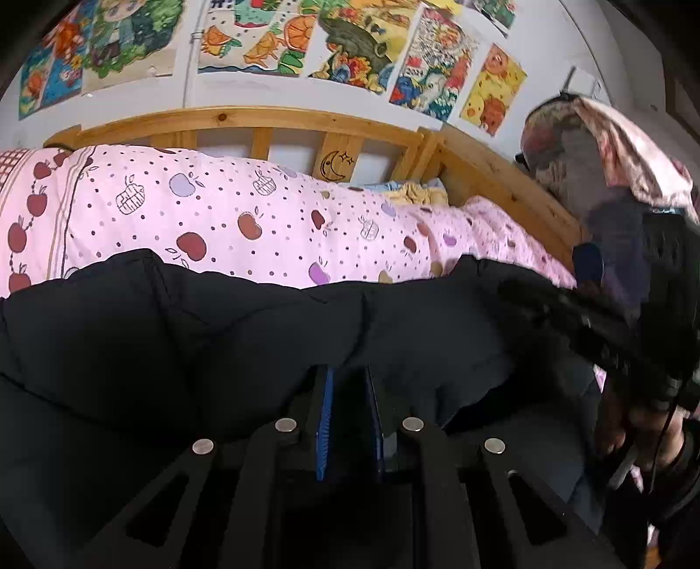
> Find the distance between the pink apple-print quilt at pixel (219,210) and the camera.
The pink apple-print quilt at pixel (219,210) sits about 165 millimetres away.
